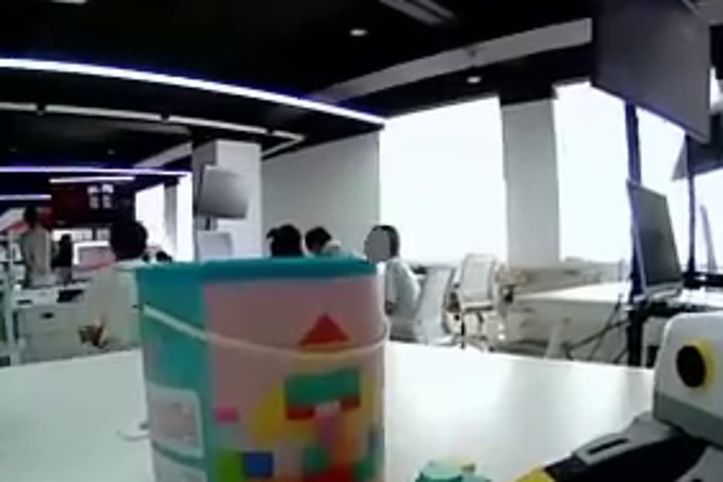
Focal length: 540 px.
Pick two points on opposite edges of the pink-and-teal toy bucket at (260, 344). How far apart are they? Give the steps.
True span ≈ 17.0 cm
Opposite edges: (147, 401), (380, 401)
Apparent span = 380 - 147 = 233 px
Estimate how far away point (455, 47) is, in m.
4.471
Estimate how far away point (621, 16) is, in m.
0.844
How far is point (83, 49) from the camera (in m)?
3.647
